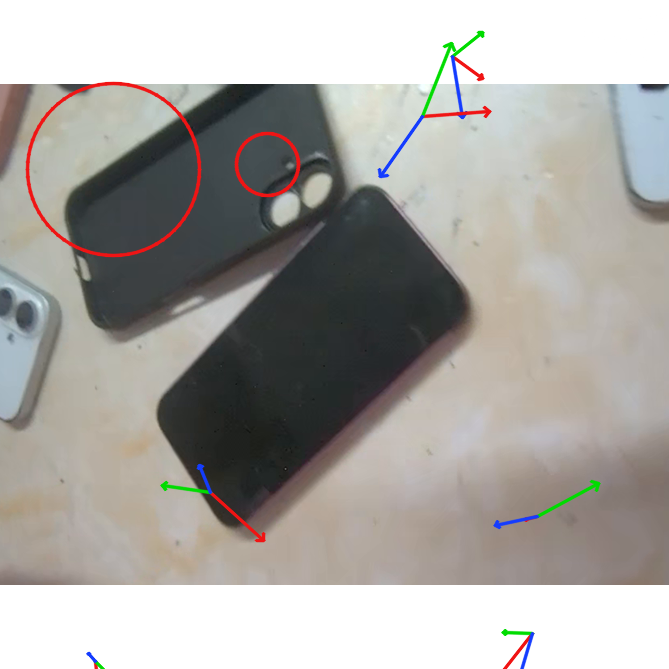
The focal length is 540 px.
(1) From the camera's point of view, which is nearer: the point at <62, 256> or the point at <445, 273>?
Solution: the point at <445, 273>
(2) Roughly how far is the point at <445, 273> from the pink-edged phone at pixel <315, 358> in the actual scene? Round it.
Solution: 7 centimeters
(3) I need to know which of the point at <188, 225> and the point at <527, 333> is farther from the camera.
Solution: the point at <188, 225>
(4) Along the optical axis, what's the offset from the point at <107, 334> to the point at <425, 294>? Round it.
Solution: -8 centimeters
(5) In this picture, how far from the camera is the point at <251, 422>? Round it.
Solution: 25 centimeters
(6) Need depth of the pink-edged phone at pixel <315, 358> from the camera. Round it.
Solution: 24 centimeters
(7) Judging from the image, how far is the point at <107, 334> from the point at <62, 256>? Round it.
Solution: 5 centimeters
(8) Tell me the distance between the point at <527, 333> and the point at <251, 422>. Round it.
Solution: 12 centimeters
